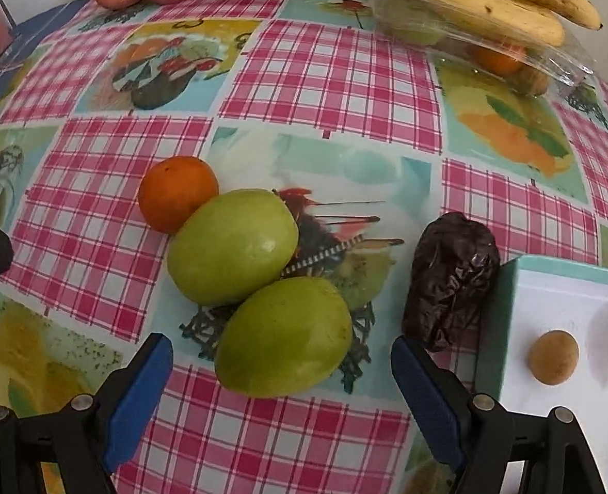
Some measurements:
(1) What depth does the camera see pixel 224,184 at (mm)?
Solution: 148 mm
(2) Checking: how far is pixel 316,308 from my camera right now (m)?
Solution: 0.097 m
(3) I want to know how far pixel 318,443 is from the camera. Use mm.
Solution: 110 mm
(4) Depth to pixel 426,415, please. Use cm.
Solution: 8.0 cm
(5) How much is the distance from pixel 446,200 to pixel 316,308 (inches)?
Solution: 3.6 in
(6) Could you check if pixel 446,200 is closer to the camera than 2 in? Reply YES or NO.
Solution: NO
